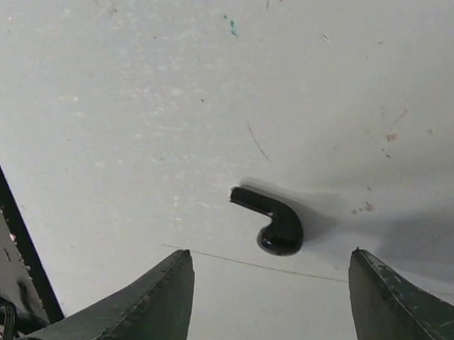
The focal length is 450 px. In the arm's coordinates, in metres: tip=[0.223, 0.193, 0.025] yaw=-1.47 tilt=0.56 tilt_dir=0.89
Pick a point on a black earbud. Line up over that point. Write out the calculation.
Black earbud: at (279, 239)
Spot straight below the gripper: (283, 243)
Offset right in the image ≈ -0.001 m
Offset up in the image ≈ 0.001 m
Image right, in the arm's axes = (cos(yaw), sin(yaw)) = (cos(-1.47), sin(-1.47)) = (0.101, -0.995)
Image up, in the arm's axes = (-sin(yaw), cos(yaw)) = (0.995, 0.101)
Move = offset right * image right + offset up * image up = -0.001 * (0.101, -0.995) + 0.001 * (0.995, 0.101) = (0.001, 0.001) m
Goal = tip + move = (0.223, 0.193) + (0.001, 0.001) = (0.224, 0.194) m
Length of the move = sqrt(0.001^2 + 0.001^2) = 0.001 m
Lined up already (within 0.02 m)? 0.001 < 0.02, so yes
